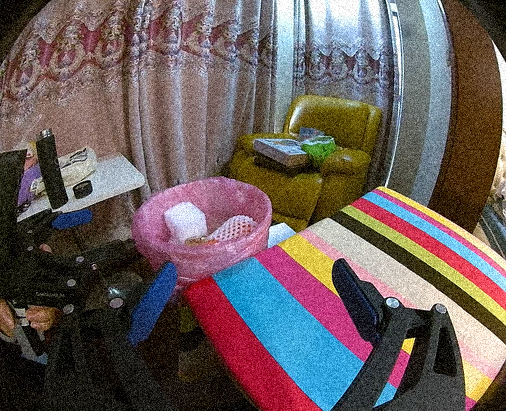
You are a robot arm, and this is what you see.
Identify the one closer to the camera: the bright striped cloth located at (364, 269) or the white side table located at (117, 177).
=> bright striped cloth
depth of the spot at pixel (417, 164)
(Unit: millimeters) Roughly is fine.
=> 1097
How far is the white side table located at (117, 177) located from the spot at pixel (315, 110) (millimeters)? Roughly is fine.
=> 1559
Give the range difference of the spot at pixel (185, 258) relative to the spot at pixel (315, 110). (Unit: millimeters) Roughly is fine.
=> -1247
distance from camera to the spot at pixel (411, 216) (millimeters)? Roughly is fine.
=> 360
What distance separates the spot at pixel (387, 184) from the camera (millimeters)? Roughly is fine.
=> 1396
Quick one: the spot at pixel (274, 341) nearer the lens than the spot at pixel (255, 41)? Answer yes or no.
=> Yes
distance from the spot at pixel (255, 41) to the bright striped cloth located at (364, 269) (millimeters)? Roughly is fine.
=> 1697
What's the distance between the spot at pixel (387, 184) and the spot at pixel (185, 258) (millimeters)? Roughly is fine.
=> 1716
